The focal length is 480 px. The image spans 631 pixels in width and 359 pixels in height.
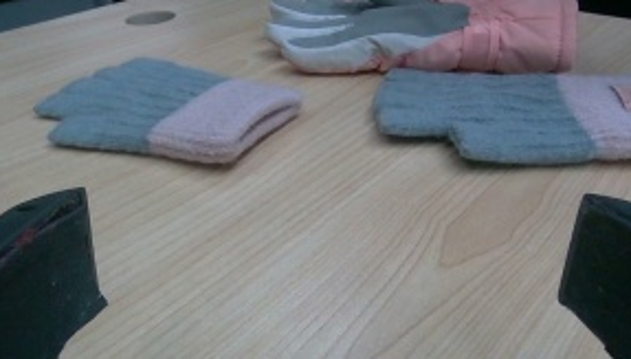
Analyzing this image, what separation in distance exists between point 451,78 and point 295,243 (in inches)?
6.68

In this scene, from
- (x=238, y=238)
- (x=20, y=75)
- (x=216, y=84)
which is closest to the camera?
(x=238, y=238)

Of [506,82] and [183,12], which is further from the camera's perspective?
[183,12]

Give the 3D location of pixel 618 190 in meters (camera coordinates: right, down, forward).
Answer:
(0.138, 0.005, 0.225)

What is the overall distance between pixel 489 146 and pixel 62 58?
33.7cm

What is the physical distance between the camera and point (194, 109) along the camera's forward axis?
265mm

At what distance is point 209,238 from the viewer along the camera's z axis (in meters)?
0.197

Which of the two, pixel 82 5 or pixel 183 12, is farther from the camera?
pixel 82 5

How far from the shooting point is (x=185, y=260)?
0.186 metres

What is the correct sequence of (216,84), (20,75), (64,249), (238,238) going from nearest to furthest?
(64,249)
(238,238)
(216,84)
(20,75)

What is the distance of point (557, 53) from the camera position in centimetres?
30.3

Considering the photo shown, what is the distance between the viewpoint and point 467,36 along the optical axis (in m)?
0.311

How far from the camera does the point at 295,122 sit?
0.282 metres

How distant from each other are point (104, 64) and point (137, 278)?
0.250 meters

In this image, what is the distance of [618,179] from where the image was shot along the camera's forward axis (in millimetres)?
232

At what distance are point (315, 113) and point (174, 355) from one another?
0.580ft

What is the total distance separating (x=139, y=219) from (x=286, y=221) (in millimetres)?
66

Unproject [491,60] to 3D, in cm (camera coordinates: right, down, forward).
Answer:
(11.1, -7.5, 31.3)

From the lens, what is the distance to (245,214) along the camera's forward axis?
0.689 feet

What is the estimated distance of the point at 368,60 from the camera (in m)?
0.326

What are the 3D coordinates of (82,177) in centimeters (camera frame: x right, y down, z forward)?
(-11.9, -0.1, 23.5)

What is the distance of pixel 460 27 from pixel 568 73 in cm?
8.8

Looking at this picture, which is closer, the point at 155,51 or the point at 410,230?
the point at 410,230
